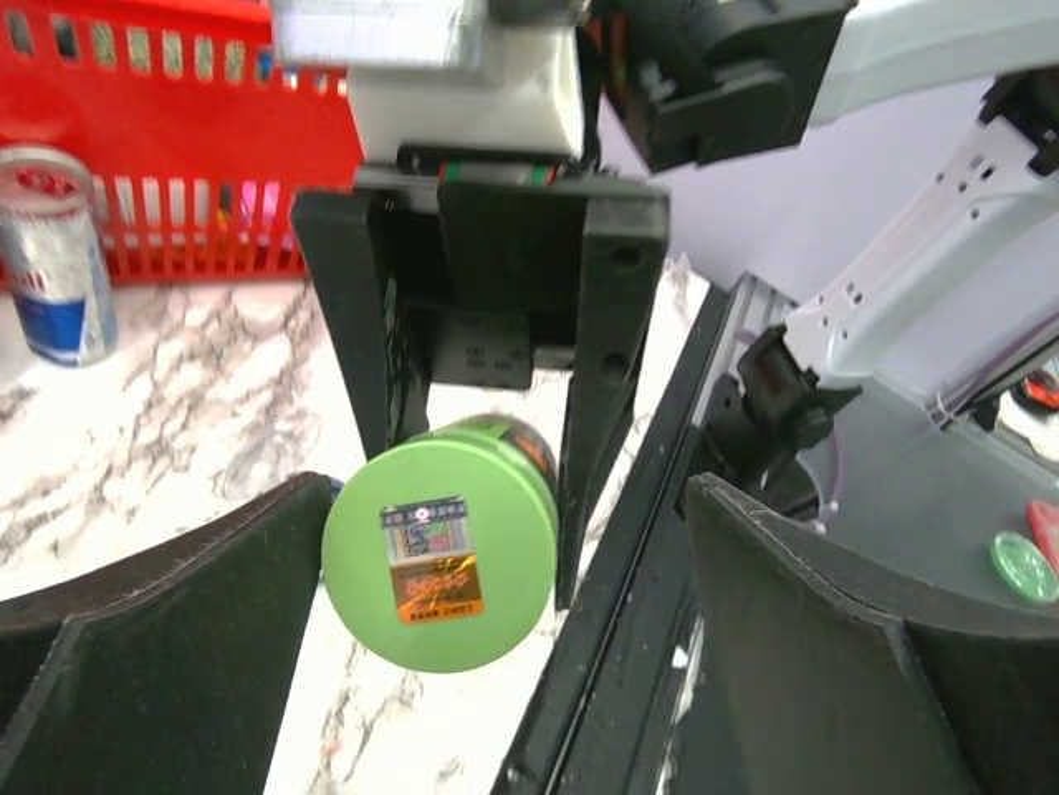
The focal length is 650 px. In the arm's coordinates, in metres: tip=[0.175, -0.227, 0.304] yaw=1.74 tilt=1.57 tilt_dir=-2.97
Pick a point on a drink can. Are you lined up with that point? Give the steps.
Drink can: pixel (50, 236)
Spot straight below the gripper: (506, 487)
Offset right in the picture ~ -0.211 m
Offset up in the picture ~ 0.213 m
Picture right, in the arm's axes = (cos(yaw), sin(yaw)) = (cos(1.74), sin(1.74)) = (-0.168, 0.986)
Picture up, in the arm's axes = (-sin(yaw), cos(yaw)) = (-0.986, -0.168)
Move = offset right * picture right + offset up * picture up = -0.211 * (-0.168, 0.986) + 0.213 * (-0.986, -0.168) = (-0.175, -0.244) m
New position = tip + move = (0.175, -0.227) + (-0.175, -0.244) = (0.000, -0.471) m
Distance to move = sqrt((-0.175)**2 + (-0.244)**2) = 0.300 m
Lined up (within 0.02 m)? 0.300 >= 0.02, so no
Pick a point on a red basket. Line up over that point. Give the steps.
Red basket: pixel (201, 141)
Spot straight below the gripper: (506, 487)
Offset right in the picture ~ -0.159 m
Offset up in the picture ~ 0.296 m
Picture right, in the arm's axes = (cos(yaw), sin(yaw)) = (cos(1.74), sin(1.74)) = (-0.168, 0.986)
Picture up, in the arm's axes = (-sin(yaw), cos(yaw)) = (-0.986, -0.168)
Move = offset right * picture right + offset up * picture up = -0.159 * (-0.168, 0.986) + 0.296 * (-0.986, -0.168) = (-0.265, -0.207) m
New position = tip + move = (0.175, -0.227) + (-0.265, -0.207) = (-0.090, -0.434) m
Distance to move = sqrt((-0.265)**2 + (-0.207)**2) = 0.336 m
Lined up already (within 0.02 m)? 0.336 >= 0.02, so no
